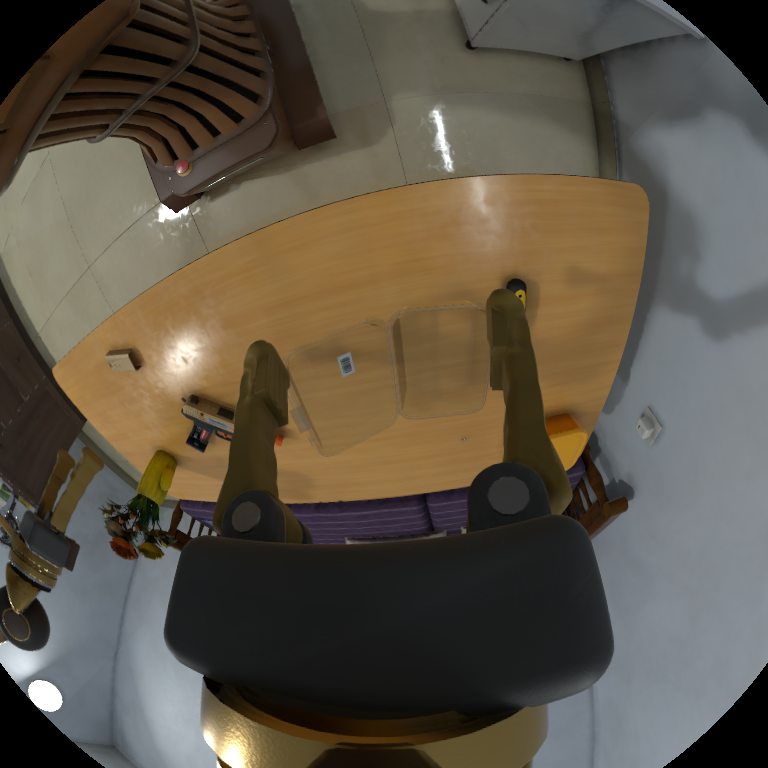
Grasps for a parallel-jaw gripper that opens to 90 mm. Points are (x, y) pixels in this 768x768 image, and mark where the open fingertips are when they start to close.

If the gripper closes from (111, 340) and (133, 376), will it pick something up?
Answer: Yes

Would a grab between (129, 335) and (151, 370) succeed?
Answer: No

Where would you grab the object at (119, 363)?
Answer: [[111, 341], [132, 374]]

